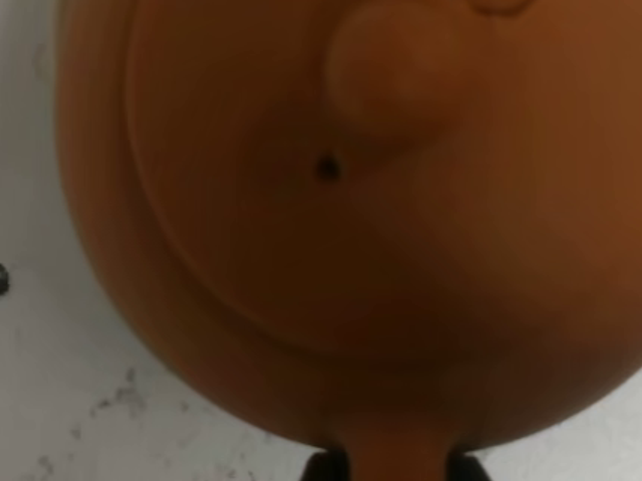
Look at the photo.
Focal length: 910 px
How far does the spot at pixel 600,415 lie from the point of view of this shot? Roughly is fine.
16 centimeters

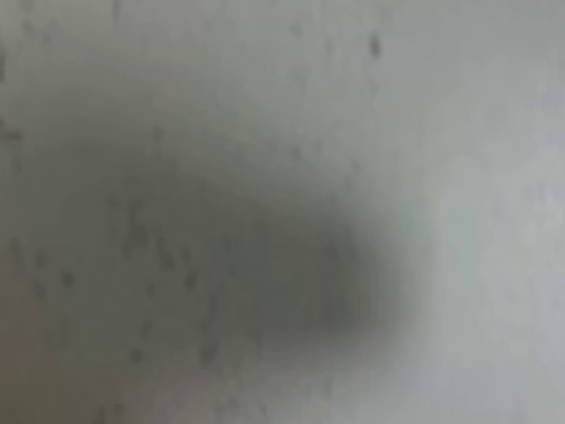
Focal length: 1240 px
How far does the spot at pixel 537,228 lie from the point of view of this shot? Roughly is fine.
16 centimeters

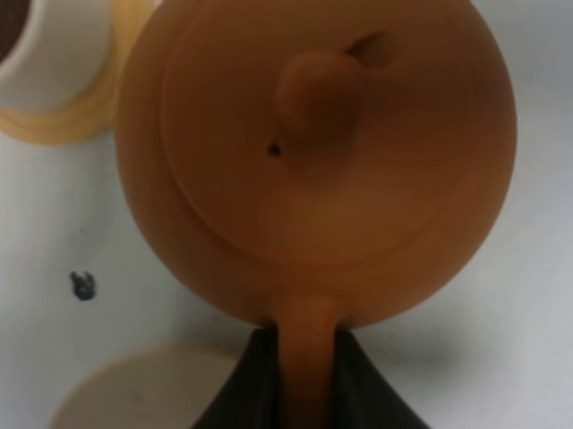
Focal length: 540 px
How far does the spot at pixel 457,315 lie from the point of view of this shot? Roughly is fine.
16 centimeters

